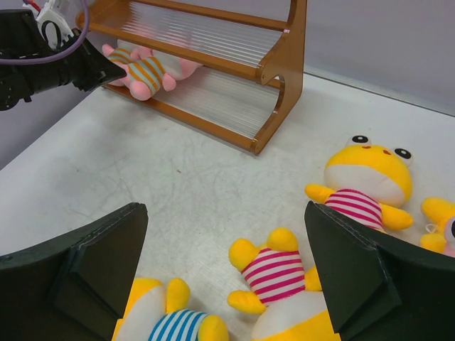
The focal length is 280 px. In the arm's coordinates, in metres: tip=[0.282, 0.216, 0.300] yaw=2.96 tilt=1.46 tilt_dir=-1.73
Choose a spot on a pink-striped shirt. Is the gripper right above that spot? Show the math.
Pink-striped shirt: pixel (275, 275)
Going straight down, the gripper lands at: (262, 290)
Error right in the image ~ 0.018 m
Error up in the image ~ 0.015 m
Image right, in the arm's axes = (cos(yaw), sin(yaw)) = (cos(2.96), sin(2.96)) = (-0.984, 0.181)
Image up, in the arm's axes = (-sin(yaw), cos(yaw)) = (-0.181, -0.984)
Move = error right * image right + error up * image up = 0.018 * (-0.984, 0.181) + 0.015 * (-0.181, -0.984) = (-0.020, -0.012) m
Goal = tip + move = (0.282, 0.216) + (-0.020, -0.012) = (0.262, 0.204) m
Distance to move = sqrt((-0.020)**2 + (-0.012)**2) = 0.023 m
Lined up (within 0.02 m)? 0.023 >= 0.02, so no
